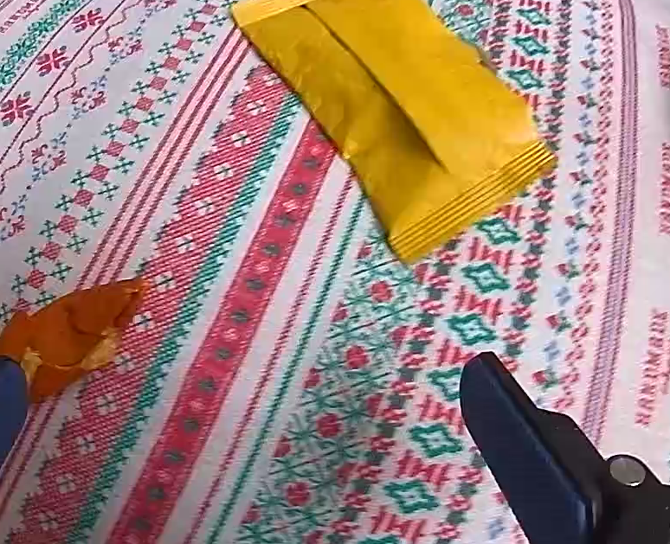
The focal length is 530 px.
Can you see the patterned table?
Yes
